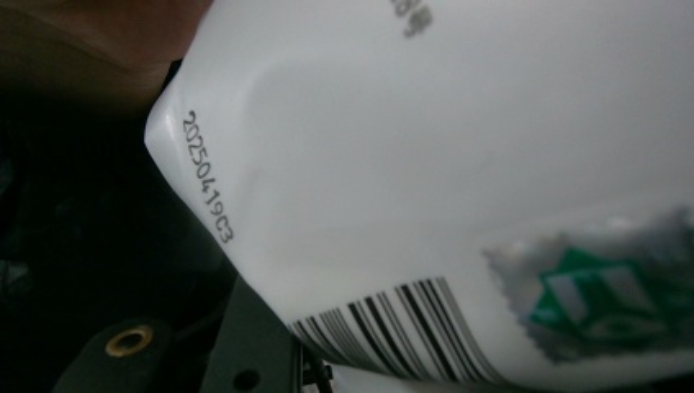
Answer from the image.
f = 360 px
**So how far away from us is the point at (x=334, y=246) in this picture?
A) 11 centimeters B) 6 centimeters**
B)

**Find the depth of the point at (x=347, y=225).
A) 12 centimeters B) 6 centimeters C) 3 centimeters D) 1 centimeter**
B)

**Could you estimate how far the point at (x=377, y=192) is from the camera?
A) 3 centimeters B) 6 centimeters C) 10 centimeters**
B)

**Less than 3 centimeters from the camera: is that where the point at (x=189, y=128) is?
A) Yes B) No**
B)

